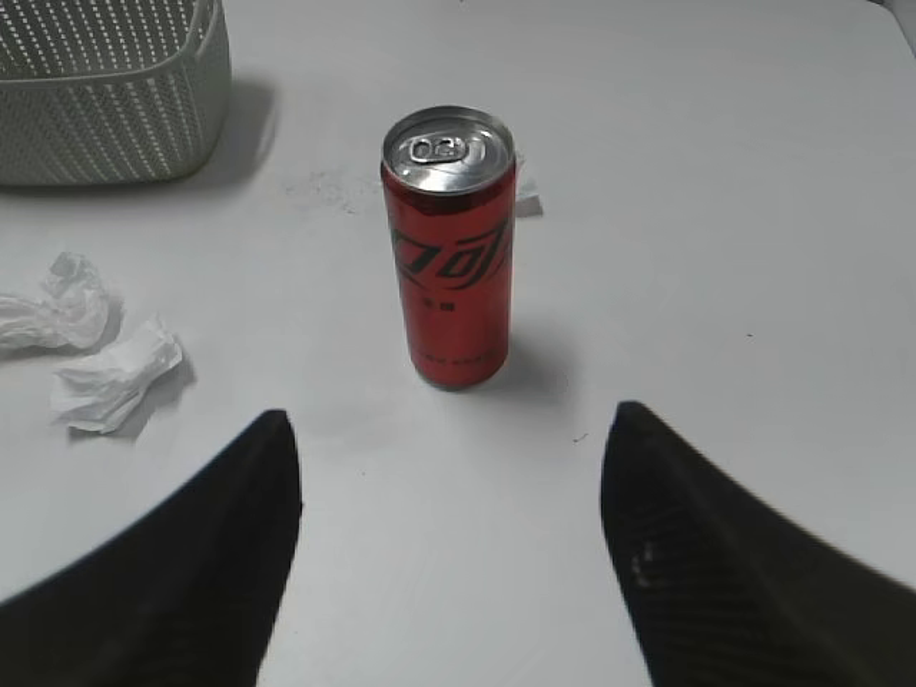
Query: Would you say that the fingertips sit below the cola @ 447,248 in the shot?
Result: Yes.
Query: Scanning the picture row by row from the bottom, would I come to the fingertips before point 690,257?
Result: Yes.
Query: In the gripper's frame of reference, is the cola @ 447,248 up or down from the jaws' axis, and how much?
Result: Go 0.020 metres down.
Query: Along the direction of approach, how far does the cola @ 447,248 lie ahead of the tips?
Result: About 0.176 metres along the axis.
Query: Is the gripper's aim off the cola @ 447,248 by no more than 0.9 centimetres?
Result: no
